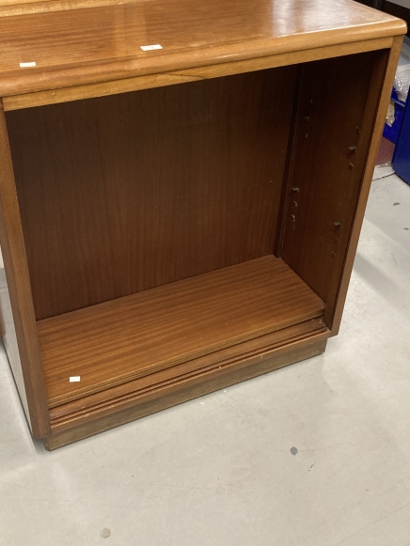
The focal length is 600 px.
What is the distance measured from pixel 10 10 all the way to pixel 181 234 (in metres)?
0.76

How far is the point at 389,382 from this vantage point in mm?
1666

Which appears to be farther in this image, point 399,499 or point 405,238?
point 405,238

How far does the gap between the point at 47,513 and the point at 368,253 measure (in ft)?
4.42

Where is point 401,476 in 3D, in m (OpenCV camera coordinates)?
(0.45, 0.47, 1.43)

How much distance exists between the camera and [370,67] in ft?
4.26

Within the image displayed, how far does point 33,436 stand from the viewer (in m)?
1.44

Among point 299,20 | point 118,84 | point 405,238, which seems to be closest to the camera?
point 118,84

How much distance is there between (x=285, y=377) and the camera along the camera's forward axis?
65.4 inches

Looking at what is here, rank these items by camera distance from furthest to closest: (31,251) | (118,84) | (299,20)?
(31,251) > (299,20) > (118,84)

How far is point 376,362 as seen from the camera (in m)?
1.72

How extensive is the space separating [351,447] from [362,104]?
82 cm

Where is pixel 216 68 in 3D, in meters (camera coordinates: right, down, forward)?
(0.02, -0.37, 1.06)

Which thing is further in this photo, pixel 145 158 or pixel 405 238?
pixel 405 238

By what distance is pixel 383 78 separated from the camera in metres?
1.27

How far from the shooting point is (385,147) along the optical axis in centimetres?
268

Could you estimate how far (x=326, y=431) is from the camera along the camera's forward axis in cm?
152

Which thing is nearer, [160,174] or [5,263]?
[5,263]

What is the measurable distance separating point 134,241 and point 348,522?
2.80ft

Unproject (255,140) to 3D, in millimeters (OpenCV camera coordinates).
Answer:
(138, -364, 1621)

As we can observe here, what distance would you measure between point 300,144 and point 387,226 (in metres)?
0.76

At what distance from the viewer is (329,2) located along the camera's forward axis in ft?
4.29

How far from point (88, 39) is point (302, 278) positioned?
986 millimetres
